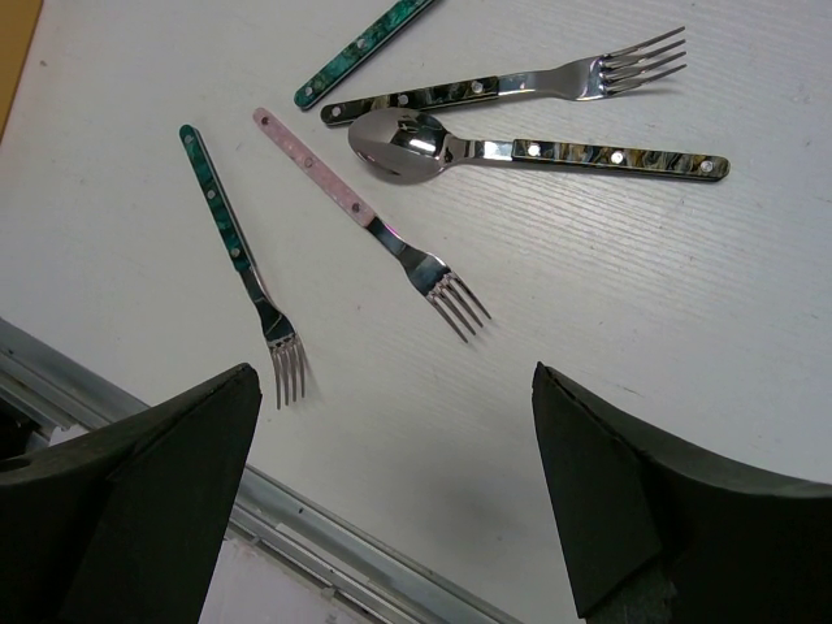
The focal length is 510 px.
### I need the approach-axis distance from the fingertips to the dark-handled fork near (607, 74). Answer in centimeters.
21.0cm in the pointing direction.

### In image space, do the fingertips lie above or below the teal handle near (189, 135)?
The fingertips appear below the teal handle near (189, 135) in the frame.

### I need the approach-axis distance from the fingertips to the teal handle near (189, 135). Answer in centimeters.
24.5cm in the pointing direction.

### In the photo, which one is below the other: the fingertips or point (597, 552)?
In the photo, point (597, 552) is below the fingertips.

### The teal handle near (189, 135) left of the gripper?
yes

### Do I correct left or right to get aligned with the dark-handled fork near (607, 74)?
Right.

